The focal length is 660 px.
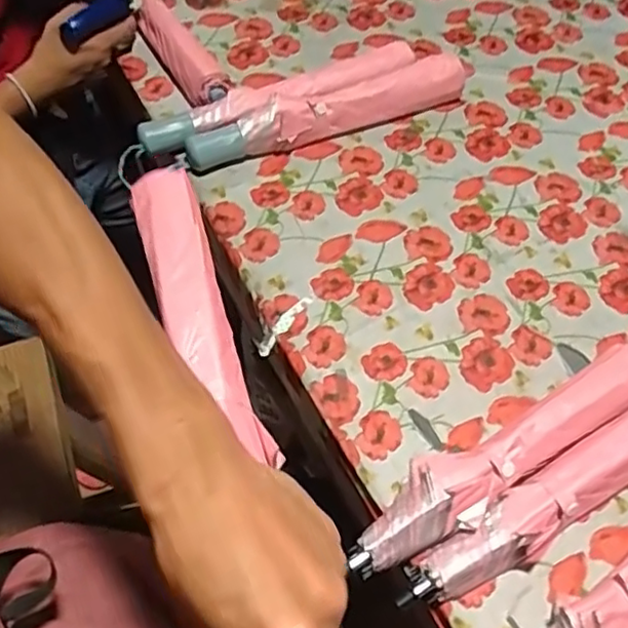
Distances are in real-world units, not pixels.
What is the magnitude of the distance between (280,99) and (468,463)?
1.487ft

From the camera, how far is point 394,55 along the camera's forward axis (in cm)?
82.4

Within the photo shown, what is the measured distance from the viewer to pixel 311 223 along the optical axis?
0.719m

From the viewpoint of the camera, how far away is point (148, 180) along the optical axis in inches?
18.70

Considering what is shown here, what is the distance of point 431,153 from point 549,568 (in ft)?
1.569

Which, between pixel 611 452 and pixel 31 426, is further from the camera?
pixel 31 426

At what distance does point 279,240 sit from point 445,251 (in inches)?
6.98

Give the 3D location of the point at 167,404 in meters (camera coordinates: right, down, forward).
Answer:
(-0.067, 0.042, 0.306)

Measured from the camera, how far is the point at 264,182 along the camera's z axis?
2.472 feet

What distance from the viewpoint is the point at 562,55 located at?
36.12 inches

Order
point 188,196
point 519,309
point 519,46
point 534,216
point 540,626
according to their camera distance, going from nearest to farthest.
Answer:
point 188,196, point 540,626, point 519,309, point 534,216, point 519,46

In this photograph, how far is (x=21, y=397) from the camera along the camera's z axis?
0.713 m

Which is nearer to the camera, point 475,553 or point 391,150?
point 475,553

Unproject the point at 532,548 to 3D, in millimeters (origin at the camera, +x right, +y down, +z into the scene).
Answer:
(168, 181, 511)

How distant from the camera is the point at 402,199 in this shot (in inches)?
29.32

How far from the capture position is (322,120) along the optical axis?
0.777m

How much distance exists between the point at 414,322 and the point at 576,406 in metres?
0.168

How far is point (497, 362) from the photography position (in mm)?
631

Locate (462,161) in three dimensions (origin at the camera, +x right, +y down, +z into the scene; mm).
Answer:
(176, -181, 784)

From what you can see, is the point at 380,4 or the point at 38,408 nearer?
the point at 38,408

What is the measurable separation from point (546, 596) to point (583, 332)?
26.0 centimetres

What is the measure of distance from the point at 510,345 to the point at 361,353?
0.147m

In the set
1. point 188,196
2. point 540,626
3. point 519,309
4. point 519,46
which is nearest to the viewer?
point 188,196
